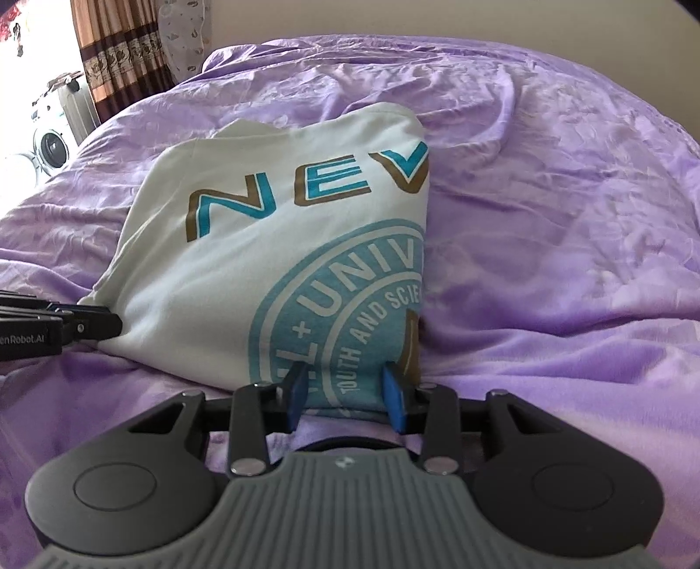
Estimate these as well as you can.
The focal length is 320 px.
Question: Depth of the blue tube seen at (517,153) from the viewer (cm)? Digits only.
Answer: Not found

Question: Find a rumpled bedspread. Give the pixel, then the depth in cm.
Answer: (569,263), 18.8 cm

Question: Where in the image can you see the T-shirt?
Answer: (263,263)

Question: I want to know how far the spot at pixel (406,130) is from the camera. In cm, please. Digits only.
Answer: 28.2

